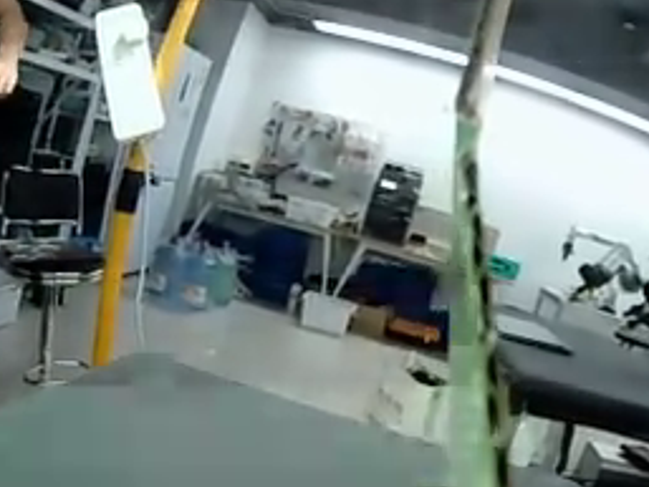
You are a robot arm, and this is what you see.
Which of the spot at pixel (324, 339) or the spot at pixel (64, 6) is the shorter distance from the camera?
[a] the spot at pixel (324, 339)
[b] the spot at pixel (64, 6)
[b] the spot at pixel (64, 6)
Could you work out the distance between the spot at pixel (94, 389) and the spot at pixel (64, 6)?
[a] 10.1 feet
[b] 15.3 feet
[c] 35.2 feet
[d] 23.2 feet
[a] 10.1 feet
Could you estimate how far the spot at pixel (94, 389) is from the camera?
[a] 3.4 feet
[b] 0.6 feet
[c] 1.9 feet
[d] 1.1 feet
[c] 1.9 feet
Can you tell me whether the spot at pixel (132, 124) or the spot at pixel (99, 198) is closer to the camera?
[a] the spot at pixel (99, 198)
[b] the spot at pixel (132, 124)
[b] the spot at pixel (132, 124)
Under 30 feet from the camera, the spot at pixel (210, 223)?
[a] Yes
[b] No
[a] Yes
